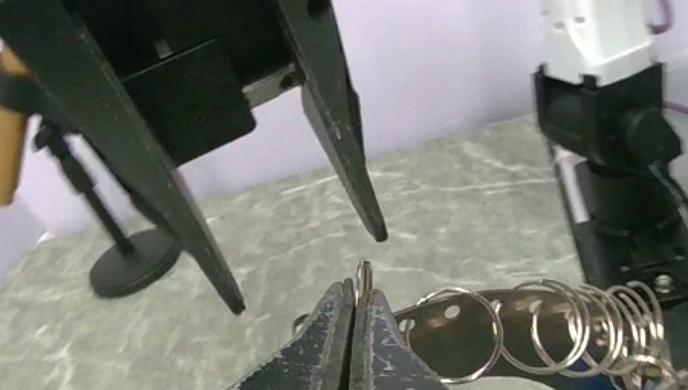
In this picture, how far from the camera is pixel (x=308, y=2)? 22.7 centimeters
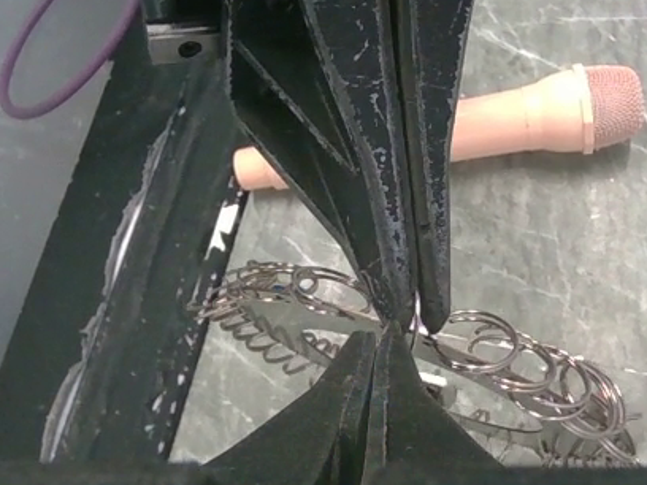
In this picture, how far from the camera is pixel (x=617, y=438)? 33.4 centimeters
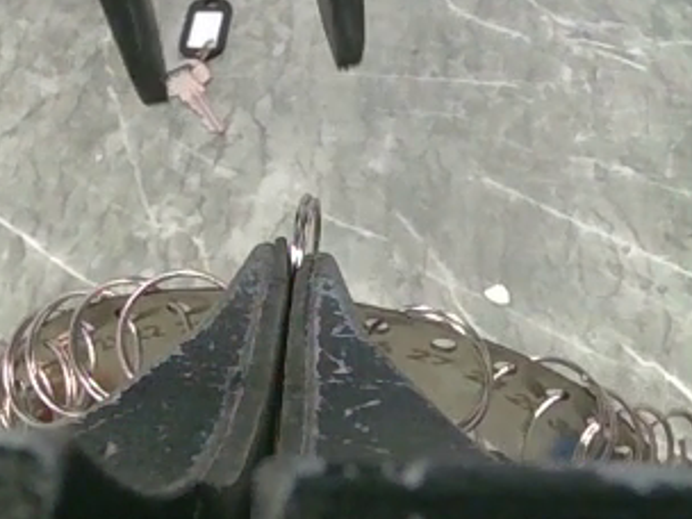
In this picture, how far from the camera is pixel (x=606, y=333)? 35.6 centimeters
